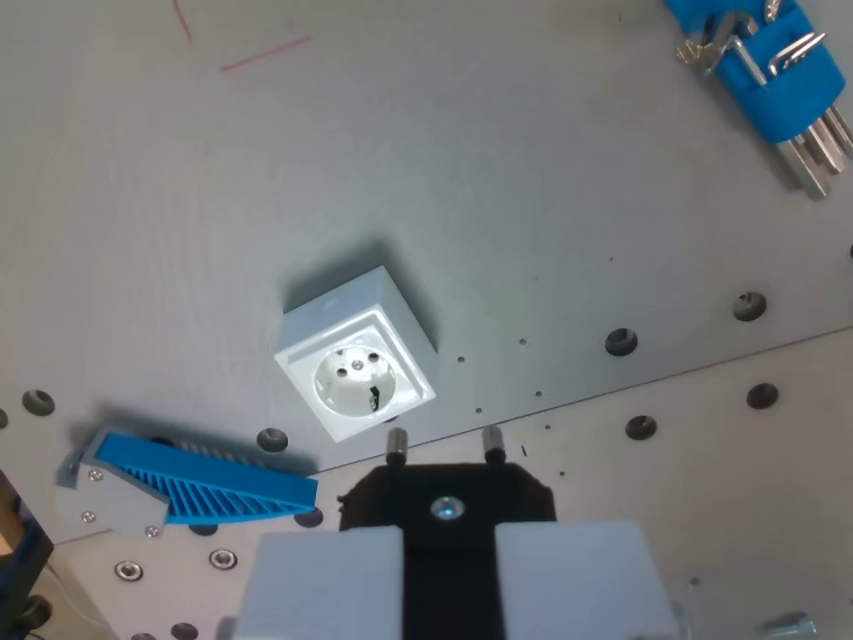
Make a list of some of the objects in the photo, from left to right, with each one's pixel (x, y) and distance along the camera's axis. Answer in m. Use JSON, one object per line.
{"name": "blue plastic clamp", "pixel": [199, 488], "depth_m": 0.456}
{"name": "white power socket", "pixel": [355, 352], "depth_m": 0.411}
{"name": "blue plastic clamp", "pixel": [781, 110], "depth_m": 0.369}
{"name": "blue hex key set", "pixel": [781, 72], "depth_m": 0.360}

